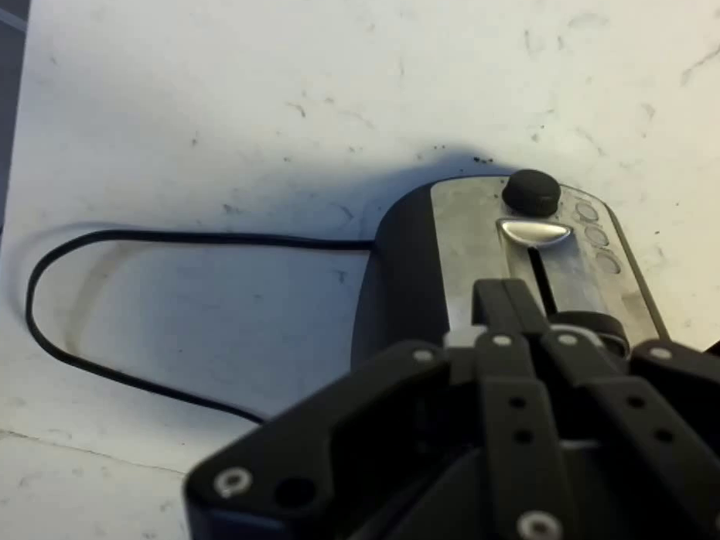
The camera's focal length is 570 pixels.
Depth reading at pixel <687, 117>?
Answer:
From where the picture was taken, pixel <687, 117> is about 0.295 meters away.
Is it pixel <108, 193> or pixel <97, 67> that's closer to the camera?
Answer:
From the camera's viewpoint, the closer of pixel <108, 193> and pixel <97, 67> is pixel <97, 67>.
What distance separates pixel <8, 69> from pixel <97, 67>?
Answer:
As the crow flies, pixel <8, 69> to pixel <97, 67> is 0.716 meters.
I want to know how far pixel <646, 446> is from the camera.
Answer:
The range from the camera to pixel <646, 446> is 0.082 meters.
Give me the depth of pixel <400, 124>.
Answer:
From where the picture was taken, pixel <400, 124> is about 0.308 meters away.
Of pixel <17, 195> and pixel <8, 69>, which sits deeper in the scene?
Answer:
Comparing pixel <8, 69> and pixel <17, 195>, the more distant object is pixel <8, 69>.
